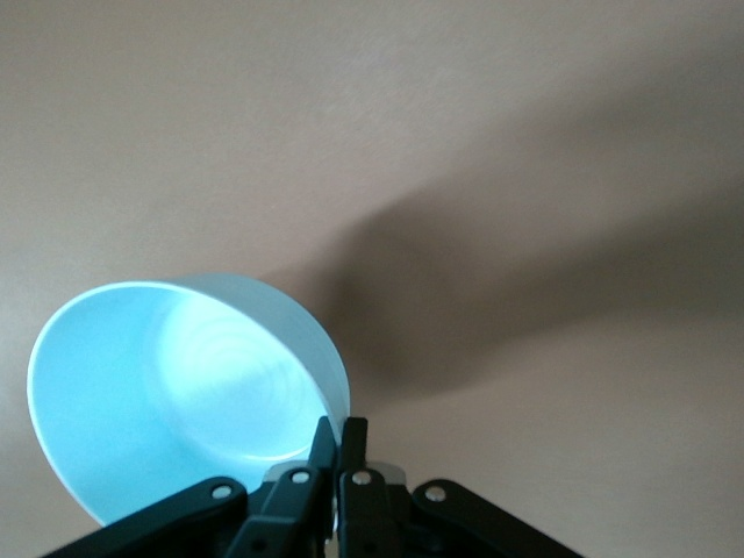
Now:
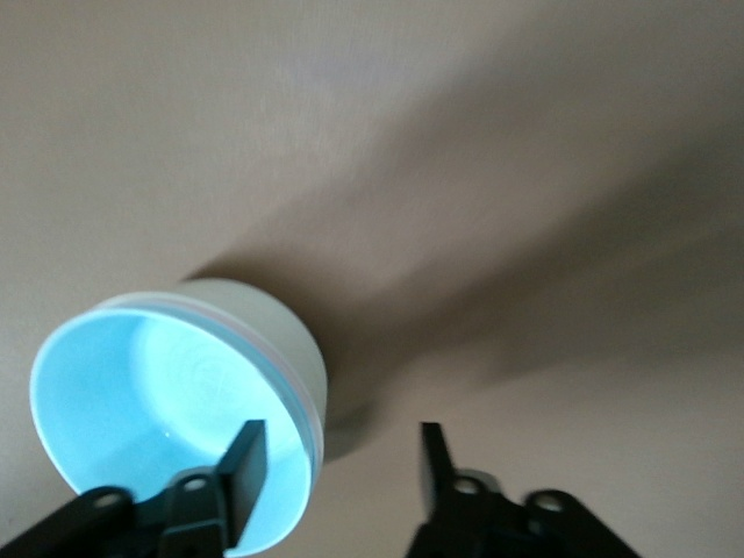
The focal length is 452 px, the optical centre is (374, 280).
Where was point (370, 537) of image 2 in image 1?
hidden
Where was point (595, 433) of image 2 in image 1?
[464, 452]
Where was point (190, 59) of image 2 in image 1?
[228, 173]
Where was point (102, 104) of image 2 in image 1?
[171, 187]
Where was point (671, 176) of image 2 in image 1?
[517, 302]
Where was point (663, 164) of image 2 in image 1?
[512, 295]
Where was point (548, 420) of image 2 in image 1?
[434, 438]
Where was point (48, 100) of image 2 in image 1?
[138, 178]
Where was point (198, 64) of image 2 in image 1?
[233, 177]
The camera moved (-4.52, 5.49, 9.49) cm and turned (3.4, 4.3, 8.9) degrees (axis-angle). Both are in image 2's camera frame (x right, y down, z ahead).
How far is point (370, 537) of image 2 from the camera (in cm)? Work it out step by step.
Match in image 1: hidden, so can't triangulate
Depth by eye ≈ 25.6 cm
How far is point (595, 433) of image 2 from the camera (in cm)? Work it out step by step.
Match in image 1: (464, 452)
Lens distortion: small
Without the rotation = (464, 452) rotated by (-3.4, -4.3, -8.9) degrees = (459, 467)
Parallax in x = 459 - 595 = -136 px
Pixels from centre = 459 - 374 = 85 px
Depth = (focal length × move right - pixels from centre × move ahead) / parallax = (452 × (-4.52) - 85 × 9.49) / (-136) = (-2043.04 - 806.65) / (-136) = -2849.69 / (-136) = 21.0 cm
